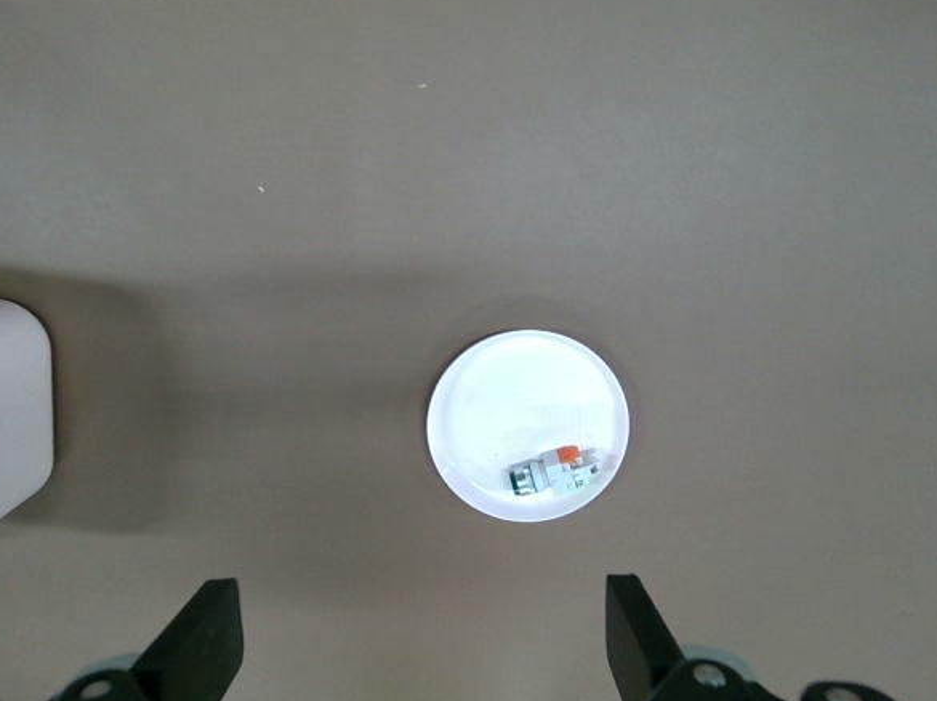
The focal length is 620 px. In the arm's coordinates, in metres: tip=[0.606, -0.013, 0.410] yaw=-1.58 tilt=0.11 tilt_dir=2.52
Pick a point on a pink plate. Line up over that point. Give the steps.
Pink plate: at (502, 396)
Going straight down, the gripper lands at: (475, 336)
Error right in the image ≈ 0.025 m
Error up in the image ≈ -0.056 m
Image right, in the arm's axes = (cos(yaw), sin(yaw)) = (cos(-1.58), sin(-1.58)) = (-0.009, -1.000)
Image up, in the arm's axes = (-sin(yaw), cos(yaw)) = (1.000, -0.009)
Move = error right · image right + error up · image up = 0.025 · (-0.009, -1.000) + (-0.056) · (1.000, -0.009) = (-0.056, -0.024) m
New position = tip + move = (0.606, -0.013) + (-0.056, -0.024) = (0.550, -0.037) m
Distance to move = √((-0.056)² + (-0.024)²) = 0.061 m
Lined up before moving (within 0.02 m)? 0.061 ≥ 0.02, so no
